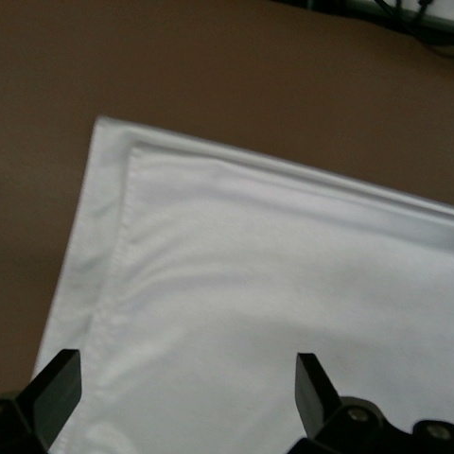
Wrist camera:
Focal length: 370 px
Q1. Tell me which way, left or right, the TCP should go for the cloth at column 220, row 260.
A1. right

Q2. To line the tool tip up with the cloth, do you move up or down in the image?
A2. up

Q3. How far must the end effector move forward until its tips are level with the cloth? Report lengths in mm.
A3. roughly 197 millimeters

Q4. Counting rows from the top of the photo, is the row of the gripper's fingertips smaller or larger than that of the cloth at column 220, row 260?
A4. larger

